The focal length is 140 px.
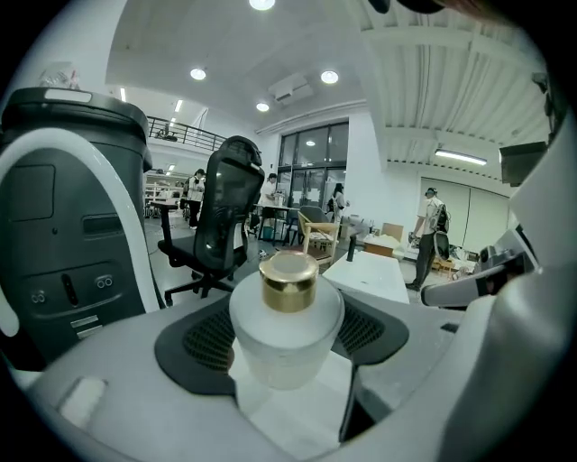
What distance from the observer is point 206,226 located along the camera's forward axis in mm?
650

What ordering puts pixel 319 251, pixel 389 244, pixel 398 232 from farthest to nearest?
1. pixel 398 232
2. pixel 389 244
3. pixel 319 251

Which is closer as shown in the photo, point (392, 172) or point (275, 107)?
point (392, 172)

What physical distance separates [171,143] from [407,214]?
7899mm

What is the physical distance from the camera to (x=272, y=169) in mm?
6115

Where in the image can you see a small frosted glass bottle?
[287, 338]

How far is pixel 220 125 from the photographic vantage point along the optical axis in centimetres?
449.7

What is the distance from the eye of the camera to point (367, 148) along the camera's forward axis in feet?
12.19

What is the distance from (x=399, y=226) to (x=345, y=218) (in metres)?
1.68

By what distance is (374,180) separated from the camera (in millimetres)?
3738

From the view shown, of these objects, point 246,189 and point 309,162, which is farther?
point 309,162

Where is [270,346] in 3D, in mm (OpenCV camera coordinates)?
(-10, 67, 63)

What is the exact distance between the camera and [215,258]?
70.1cm

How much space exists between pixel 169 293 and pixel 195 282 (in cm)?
24.1

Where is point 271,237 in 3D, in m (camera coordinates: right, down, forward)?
(-0.337, 0.202, 2.888)

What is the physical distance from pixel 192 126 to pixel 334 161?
220.89 inches

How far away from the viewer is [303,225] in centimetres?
149.0

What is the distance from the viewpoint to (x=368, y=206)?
153.85 inches
